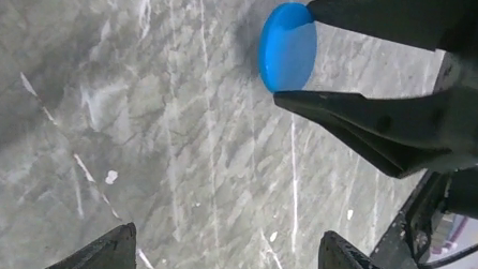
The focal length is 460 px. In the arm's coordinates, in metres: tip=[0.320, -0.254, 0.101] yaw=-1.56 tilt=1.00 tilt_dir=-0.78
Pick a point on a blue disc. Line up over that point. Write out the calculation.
Blue disc: at (288, 30)
Where the gripper would land: (83, 186)
Error right in the picture: about 0.106 m
Error up in the picture: about 0.071 m
Picture right, in the arm's axes = (cos(yaw), sin(yaw)) = (cos(-1.56), sin(-1.56)) = (0.011, -1.000)
Picture up, in the arm's axes = (-sin(yaw), cos(yaw)) = (1.000, 0.011)
Move = error right * picture right + error up * picture up = 0.106 * (0.011, -1.000) + 0.071 * (1.000, 0.011) = (0.072, -0.105) m
Goal = tip + move = (0.320, -0.254) + (0.072, -0.105) = (0.392, -0.359) m
Length of the move = sqrt(0.072^2 + (-0.105)^2) = 0.127 m
Lined up already (within 0.02 m)? 0.127 >= 0.02, so no
